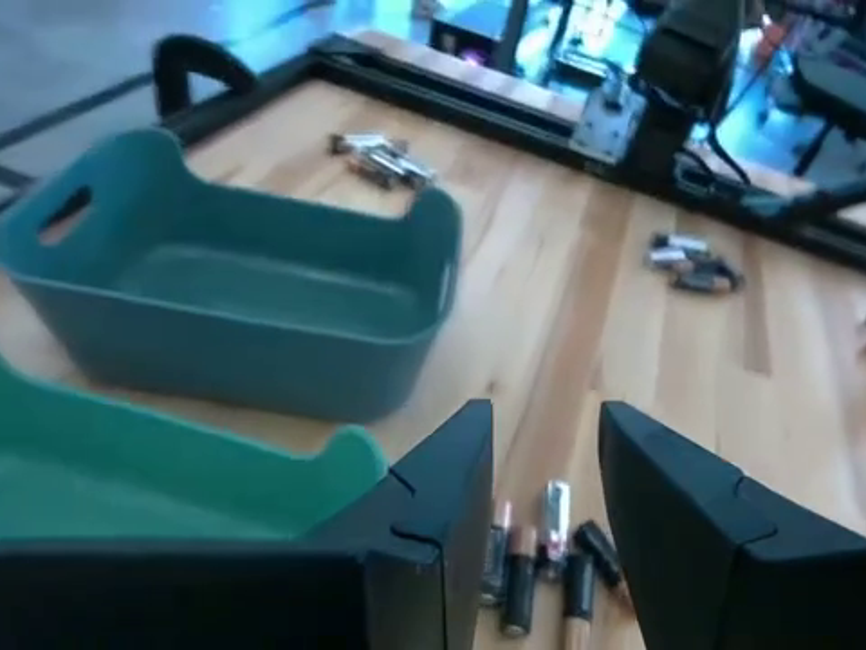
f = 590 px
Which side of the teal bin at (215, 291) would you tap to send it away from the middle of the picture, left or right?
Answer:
right
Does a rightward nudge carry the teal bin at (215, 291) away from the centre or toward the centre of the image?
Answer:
toward the centre
